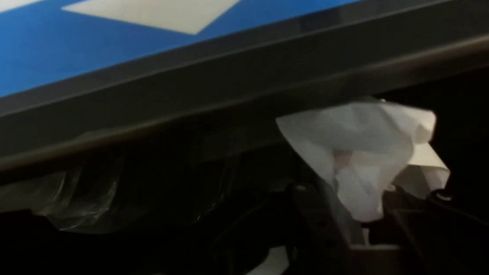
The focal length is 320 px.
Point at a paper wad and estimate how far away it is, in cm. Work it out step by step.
Position in the image: (364, 145)
Edges: (351, 102), (380, 218)
Span in the image = √((380 − 351)² + (218 − 102)²) = 120 px
Physical span ≈ 4.4 cm
Distance from the camera = focal length × physical span ÷ span in the image = 320 × 4.4 ÷ 120 = 11.7 cm
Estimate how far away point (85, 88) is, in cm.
10.8
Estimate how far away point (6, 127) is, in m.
0.109
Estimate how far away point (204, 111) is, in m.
0.101
